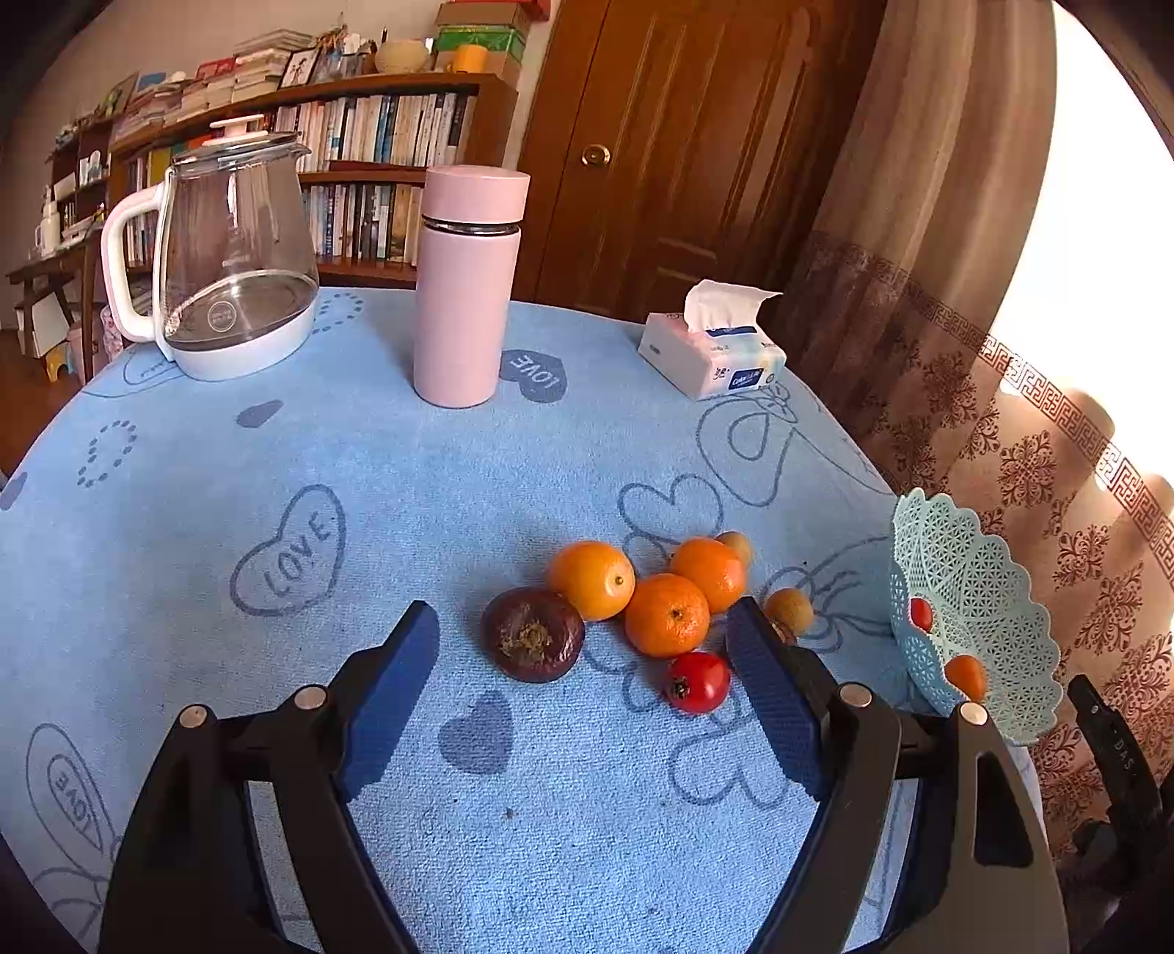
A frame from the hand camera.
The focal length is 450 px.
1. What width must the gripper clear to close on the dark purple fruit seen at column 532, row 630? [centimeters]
4
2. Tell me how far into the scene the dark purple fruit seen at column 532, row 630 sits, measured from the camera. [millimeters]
175
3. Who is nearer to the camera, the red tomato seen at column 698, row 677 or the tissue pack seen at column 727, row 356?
red tomato
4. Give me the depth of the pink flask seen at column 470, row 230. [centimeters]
22
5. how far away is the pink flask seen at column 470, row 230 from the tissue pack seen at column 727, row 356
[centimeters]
25
